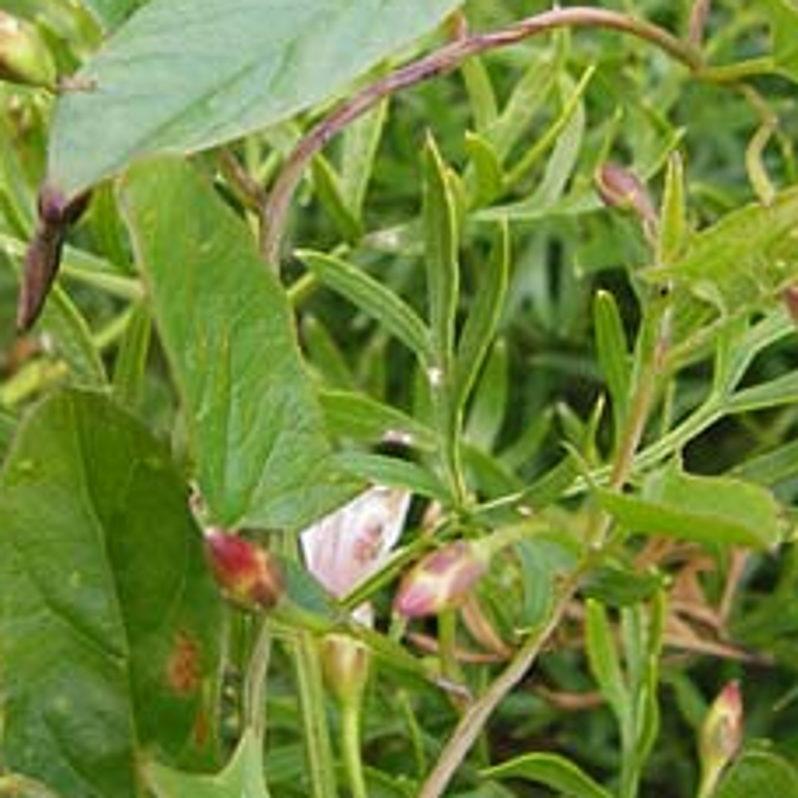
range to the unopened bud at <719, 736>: 26.3 centimetres
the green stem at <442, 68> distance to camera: 26.2 centimetres
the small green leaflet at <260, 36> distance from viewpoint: 23.9 centimetres
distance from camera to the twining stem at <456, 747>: 24.7 centimetres
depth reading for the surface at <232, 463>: 24.6 centimetres
